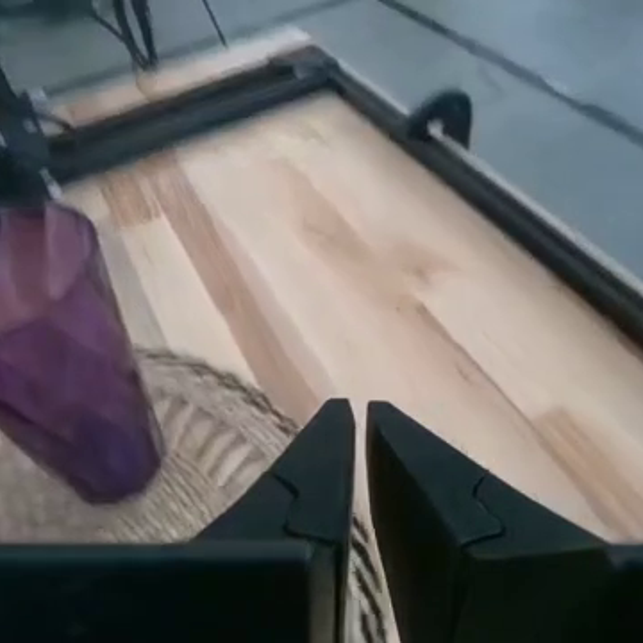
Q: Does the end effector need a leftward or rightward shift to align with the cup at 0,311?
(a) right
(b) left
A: (b)
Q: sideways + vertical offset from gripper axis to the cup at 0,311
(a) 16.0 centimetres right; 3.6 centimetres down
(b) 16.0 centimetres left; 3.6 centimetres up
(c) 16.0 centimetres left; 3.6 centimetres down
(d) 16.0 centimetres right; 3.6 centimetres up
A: (c)
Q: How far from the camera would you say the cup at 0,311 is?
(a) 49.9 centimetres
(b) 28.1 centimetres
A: (b)
